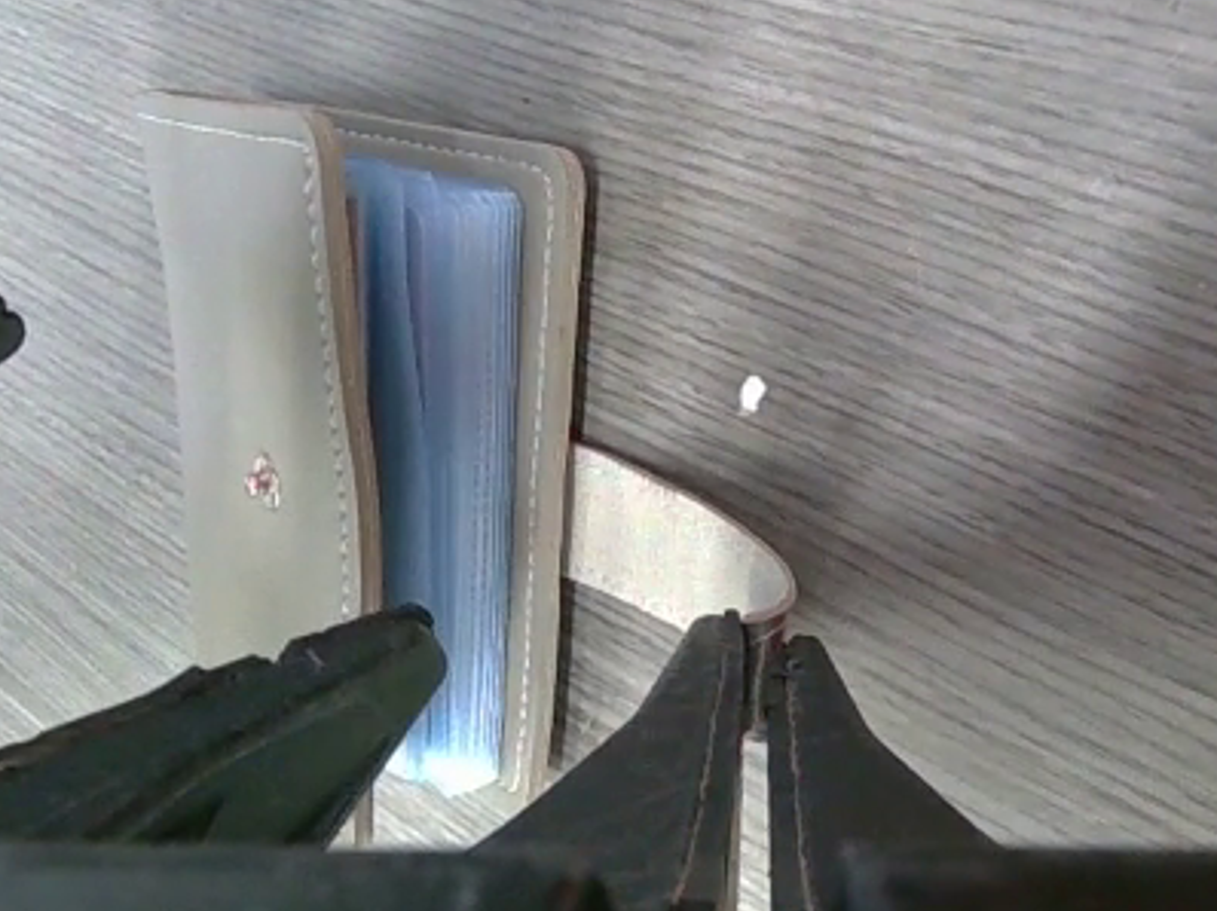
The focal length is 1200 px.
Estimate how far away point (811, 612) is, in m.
0.162
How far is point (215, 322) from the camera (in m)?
0.176
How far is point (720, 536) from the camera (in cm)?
16.5
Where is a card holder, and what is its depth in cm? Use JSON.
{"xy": [288, 343], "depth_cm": 16.3}
